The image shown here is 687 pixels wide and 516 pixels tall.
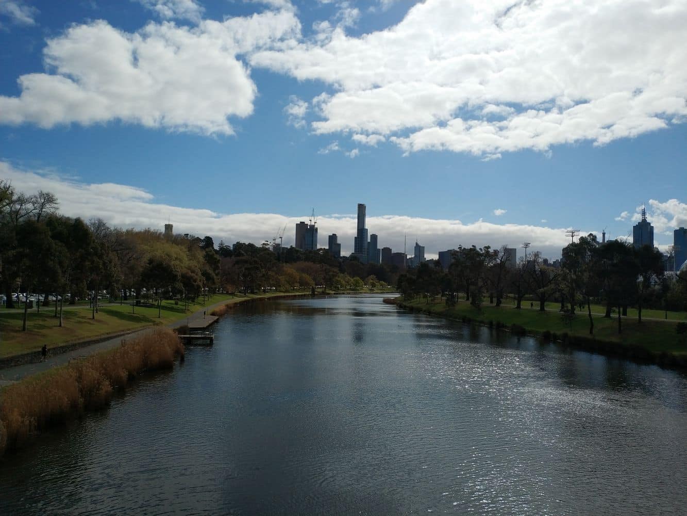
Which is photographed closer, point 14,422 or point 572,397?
point 14,422

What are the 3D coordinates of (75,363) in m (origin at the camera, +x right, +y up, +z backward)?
(-13.16, -5.17, -25.00)

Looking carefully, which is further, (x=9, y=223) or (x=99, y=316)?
(x=99, y=316)

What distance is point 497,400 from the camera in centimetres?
2636

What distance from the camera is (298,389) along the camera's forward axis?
27812 mm

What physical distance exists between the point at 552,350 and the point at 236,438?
3475 cm

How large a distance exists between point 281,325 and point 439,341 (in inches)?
832

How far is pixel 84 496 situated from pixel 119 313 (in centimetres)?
3955

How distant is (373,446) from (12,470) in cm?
1179

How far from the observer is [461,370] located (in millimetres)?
34875

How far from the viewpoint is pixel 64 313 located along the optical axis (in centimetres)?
4359

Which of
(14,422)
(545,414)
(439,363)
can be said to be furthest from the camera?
(439,363)

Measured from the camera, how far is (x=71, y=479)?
49.9ft

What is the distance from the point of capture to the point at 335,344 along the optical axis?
153 feet

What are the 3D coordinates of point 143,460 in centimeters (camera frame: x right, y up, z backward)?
(-664, -672, -1691)

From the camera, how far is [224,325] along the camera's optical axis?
61281 millimetres

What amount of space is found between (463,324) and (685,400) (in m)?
45.6

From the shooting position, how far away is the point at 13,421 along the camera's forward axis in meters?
17.0

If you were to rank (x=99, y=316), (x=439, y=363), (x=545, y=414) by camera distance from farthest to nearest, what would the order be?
(x=99, y=316) → (x=439, y=363) → (x=545, y=414)

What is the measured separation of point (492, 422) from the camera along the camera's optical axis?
22.3 meters

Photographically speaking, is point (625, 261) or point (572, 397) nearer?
point (572, 397)

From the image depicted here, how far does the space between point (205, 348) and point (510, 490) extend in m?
31.9

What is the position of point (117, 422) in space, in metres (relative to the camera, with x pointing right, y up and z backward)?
(-9.23, -6.71, -20.81)
